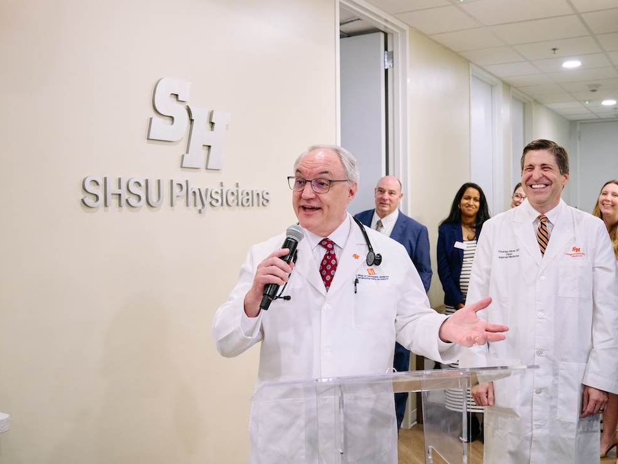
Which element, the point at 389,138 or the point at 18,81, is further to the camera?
the point at 389,138

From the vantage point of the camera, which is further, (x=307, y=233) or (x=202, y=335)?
(x=202, y=335)

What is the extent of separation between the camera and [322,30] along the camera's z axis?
3863mm

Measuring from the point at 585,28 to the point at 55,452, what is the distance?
17.1ft

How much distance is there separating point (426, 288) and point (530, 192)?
1770 millimetres

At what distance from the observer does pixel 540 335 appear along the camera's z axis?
7.96ft

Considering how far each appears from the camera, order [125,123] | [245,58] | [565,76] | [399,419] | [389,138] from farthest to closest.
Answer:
1. [565,76]
2. [389,138]
3. [245,58]
4. [125,123]
5. [399,419]

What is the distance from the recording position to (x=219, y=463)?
302 centimetres

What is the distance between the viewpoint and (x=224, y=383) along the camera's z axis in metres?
3.06

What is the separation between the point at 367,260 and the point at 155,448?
1.42 meters

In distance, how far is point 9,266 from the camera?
82.8 inches

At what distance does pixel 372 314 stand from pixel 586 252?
1071mm

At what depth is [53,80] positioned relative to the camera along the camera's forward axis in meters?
2.23

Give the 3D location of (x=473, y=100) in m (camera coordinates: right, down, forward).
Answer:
(1.95, -1.56, 6.87)

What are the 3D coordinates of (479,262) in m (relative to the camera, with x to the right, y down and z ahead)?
(0.78, 0.14, 2.65)

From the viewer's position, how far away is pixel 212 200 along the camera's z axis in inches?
116

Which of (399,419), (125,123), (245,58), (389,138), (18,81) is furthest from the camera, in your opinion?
(389,138)

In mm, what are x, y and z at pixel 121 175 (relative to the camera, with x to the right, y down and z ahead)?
(-804, -244, 2487)

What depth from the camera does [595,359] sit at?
2.38 m

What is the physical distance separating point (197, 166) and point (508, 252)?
1512 mm

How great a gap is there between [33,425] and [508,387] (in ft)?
5.70

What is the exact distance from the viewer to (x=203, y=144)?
2.88m

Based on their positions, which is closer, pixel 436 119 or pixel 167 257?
pixel 167 257
